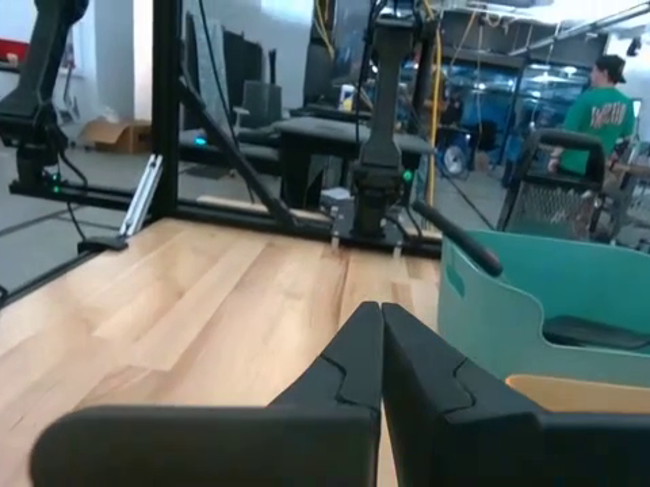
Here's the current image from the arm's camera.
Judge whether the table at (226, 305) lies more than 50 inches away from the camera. no
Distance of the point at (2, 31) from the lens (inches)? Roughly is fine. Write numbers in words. two hundred ten inches
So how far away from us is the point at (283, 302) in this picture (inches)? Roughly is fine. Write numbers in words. twenty-one inches
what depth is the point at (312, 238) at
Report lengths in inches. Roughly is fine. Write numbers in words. thirty-one inches
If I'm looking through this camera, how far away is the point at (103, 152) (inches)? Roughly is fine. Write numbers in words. two hundred twenty-five inches
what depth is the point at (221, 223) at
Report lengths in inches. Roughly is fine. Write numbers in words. thirty-one inches
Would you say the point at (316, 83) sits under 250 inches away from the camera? yes
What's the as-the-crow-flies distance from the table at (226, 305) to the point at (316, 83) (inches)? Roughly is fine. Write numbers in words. one hundred fifty inches
